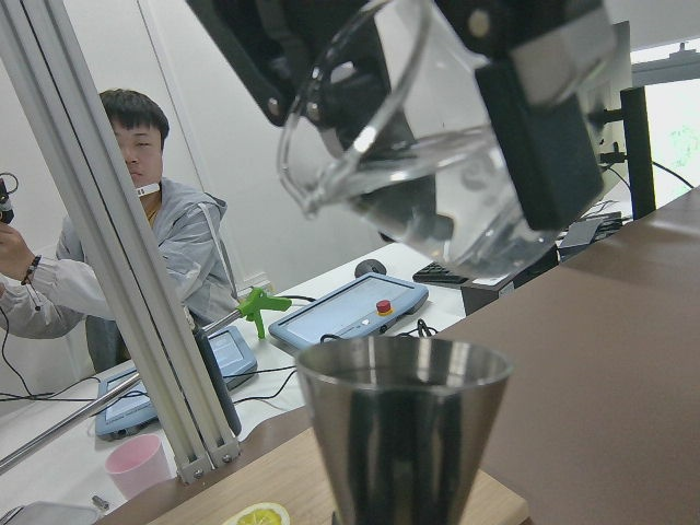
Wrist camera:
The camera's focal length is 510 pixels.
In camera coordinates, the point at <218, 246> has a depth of 1295 millimetres.
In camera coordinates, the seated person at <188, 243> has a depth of 1249 millimetres.
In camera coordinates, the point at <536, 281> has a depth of 816 millimetres.
